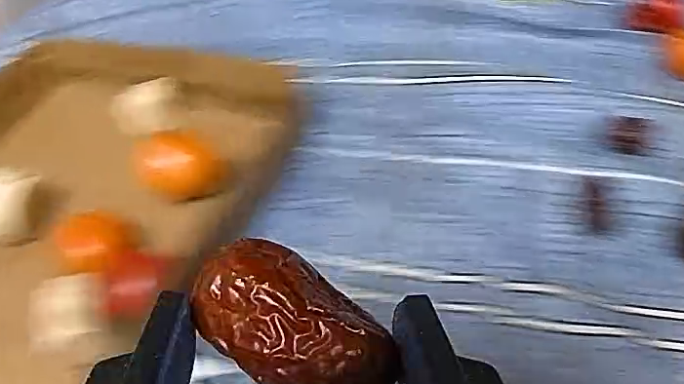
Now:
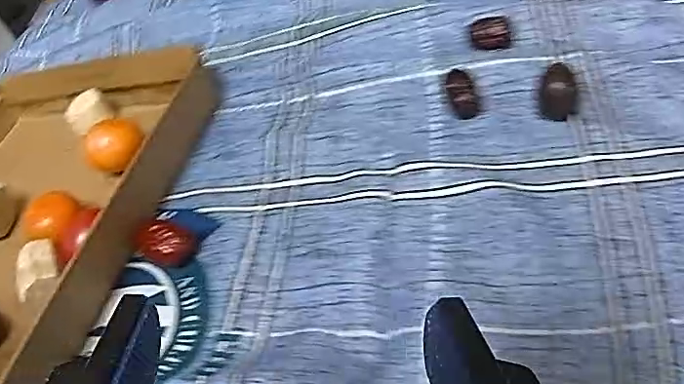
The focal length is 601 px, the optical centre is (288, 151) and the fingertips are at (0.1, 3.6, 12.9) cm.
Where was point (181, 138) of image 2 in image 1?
[257, 174]
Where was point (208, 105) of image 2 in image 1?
[292, 138]
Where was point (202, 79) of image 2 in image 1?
[289, 103]
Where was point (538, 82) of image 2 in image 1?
[672, 211]
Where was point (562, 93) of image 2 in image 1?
out of view
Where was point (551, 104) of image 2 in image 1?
[683, 242]
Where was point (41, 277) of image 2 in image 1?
[70, 331]
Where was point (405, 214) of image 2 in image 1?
[513, 345]
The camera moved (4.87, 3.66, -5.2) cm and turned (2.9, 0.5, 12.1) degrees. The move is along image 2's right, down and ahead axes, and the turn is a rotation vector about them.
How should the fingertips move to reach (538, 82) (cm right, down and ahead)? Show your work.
Same point in image 1: (672, 211)
Lens distortion: too large to triangulate
Depth by eye ~ 28.3 cm
Right of the camera ~ 12.6 cm
Down from the camera ~ -3.5 cm
Offset = (right, down, depth) - fingertips = (12.6, -3.5, 28.3) - (0.1, 3.6, 12.9) = (12.5, -7.1, 15.4) cm
Would closing now pinch that exact spot? no
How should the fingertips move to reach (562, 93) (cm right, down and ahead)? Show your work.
Same point in image 1: out of view, so can't triangulate
Depth by eye ~ 25.7 cm
Right of the camera ~ 12.7 cm
Down from the camera ~ -2.7 cm
Offset = (right, down, depth) - fingertips = (12.7, -2.7, 25.7) - (0.1, 3.6, 12.9) = (12.6, -6.3, 12.8) cm
Would closing now pinch that exact spot? no
